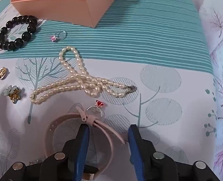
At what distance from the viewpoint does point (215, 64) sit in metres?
0.310

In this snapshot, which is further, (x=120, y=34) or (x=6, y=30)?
(x=6, y=30)

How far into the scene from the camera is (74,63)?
18.3 cm

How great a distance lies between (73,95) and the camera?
167mm

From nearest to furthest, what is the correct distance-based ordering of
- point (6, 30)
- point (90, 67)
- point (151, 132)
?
point (151, 132), point (90, 67), point (6, 30)

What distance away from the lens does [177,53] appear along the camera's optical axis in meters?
0.172

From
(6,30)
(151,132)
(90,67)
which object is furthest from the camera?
(6,30)

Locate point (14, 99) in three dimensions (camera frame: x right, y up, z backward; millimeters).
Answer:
(-141, -12, -173)

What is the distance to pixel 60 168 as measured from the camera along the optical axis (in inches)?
2.73

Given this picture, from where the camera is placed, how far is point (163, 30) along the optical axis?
18.7 centimetres

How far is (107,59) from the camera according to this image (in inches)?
7.04

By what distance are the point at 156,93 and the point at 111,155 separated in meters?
0.084

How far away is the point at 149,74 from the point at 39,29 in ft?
0.672

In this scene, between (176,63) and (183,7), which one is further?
(183,7)

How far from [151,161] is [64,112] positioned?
0.387 ft

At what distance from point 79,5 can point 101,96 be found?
123mm

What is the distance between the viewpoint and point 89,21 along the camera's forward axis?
0.190 m

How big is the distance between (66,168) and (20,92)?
15.7 cm

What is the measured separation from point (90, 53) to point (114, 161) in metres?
0.136

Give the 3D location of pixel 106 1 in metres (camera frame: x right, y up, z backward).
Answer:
(-0.007, 0.142, -0.196)

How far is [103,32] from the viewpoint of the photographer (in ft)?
0.640

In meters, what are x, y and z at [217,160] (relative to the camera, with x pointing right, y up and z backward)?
(0.259, -0.165, -0.242)
